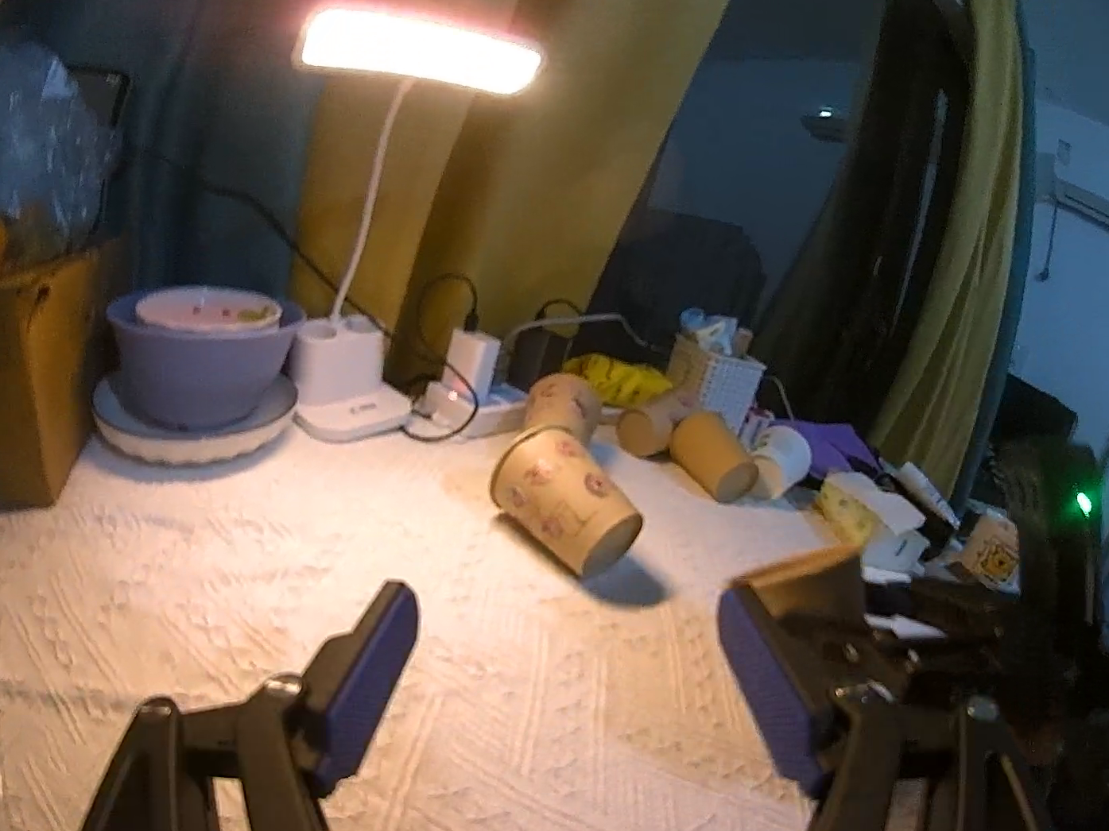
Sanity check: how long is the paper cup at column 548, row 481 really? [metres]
The true length of the paper cup at column 548, row 481, not its pixel size, is 0.098 m.

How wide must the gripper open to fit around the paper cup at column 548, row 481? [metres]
The estimated width of the paper cup at column 548, row 481 is 0.059 m.

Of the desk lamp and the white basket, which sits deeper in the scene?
Out of the desk lamp and the white basket, the one further from the camera is the white basket.

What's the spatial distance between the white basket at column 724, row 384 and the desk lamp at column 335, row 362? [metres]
The distance separating the white basket at column 724, row 384 and the desk lamp at column 335, row 362 is roughly 0.449 m.

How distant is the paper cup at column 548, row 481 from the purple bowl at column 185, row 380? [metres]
The 3D distance between the purple bowl at column 185, row 380 and the paper cup at column 548, row 481 comes to 0.252 m.

